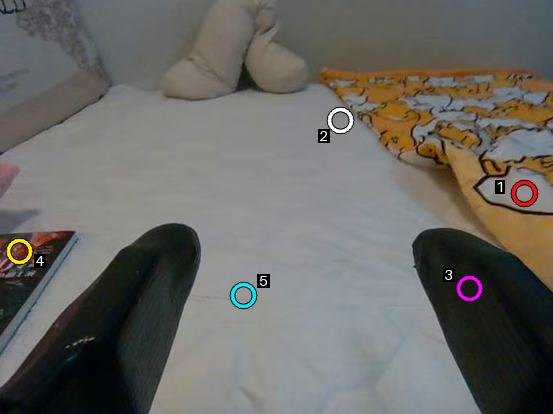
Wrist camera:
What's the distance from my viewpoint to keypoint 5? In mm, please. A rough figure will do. 377 mm
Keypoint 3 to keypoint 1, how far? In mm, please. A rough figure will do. 462 mm
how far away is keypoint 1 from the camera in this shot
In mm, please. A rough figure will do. 452 mm
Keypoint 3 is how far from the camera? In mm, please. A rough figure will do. 77 mm
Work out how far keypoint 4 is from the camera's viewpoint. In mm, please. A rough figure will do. 425 mm
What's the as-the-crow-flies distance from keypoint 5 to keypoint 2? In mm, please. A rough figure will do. 636 mm
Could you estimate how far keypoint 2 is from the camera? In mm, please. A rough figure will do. 896 mm
